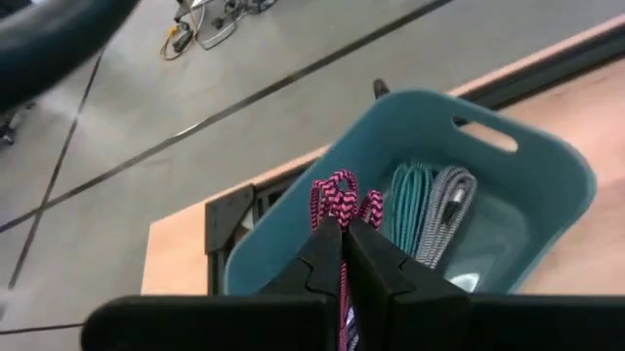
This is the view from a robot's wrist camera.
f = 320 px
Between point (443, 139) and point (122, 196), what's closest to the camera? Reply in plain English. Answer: Point (443, 139) is the nearer one.
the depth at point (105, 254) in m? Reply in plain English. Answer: 1.85 m or so.
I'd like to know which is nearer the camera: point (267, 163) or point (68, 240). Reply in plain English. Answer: The closer one is point (267, 163).
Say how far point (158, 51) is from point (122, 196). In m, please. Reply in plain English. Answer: 1.71 m or so.
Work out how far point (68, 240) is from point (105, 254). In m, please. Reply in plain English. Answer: roughly 0.48 m
